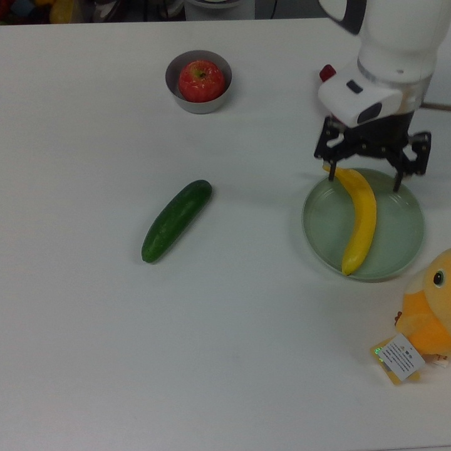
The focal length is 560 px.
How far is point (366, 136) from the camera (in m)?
0.70
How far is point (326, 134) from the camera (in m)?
0.74
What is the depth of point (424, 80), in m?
0.62
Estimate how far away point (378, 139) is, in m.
0.69
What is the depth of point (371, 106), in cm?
61.7
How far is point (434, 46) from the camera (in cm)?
58.4
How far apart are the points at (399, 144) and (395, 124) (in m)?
0.06
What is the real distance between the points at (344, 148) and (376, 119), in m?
0.10
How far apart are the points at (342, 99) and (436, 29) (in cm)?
11.9
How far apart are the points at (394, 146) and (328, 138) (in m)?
0.09
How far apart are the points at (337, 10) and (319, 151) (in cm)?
20.2
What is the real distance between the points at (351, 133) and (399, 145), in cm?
6.5
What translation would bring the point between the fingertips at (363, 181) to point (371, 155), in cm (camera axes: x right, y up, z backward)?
0.0, 3.2, 6.0
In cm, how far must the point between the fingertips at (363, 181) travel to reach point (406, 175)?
6.8
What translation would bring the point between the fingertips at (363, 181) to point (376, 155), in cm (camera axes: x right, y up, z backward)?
0.6, 3.1, 6.2
